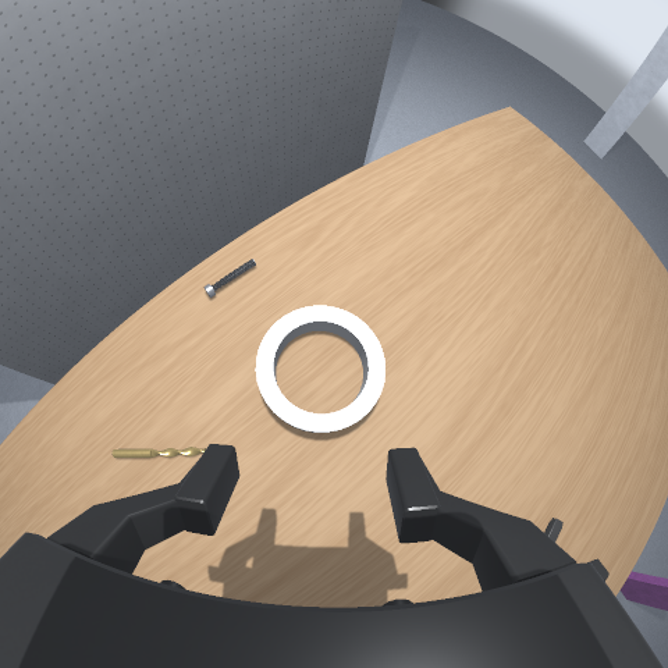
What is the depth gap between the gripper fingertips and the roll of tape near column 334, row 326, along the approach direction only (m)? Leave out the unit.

0.184

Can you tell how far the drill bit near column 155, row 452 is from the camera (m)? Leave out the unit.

0.233

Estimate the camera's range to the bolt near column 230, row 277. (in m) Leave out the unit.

0.290

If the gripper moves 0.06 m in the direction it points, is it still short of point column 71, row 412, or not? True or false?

true

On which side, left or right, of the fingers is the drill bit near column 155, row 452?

left

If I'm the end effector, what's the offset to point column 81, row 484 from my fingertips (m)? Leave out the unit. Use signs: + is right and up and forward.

-0.234, -0.124, 0.096

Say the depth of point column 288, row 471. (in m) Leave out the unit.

0.249

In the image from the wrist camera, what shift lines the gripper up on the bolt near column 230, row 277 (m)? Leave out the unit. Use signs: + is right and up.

-0.092, 0.053

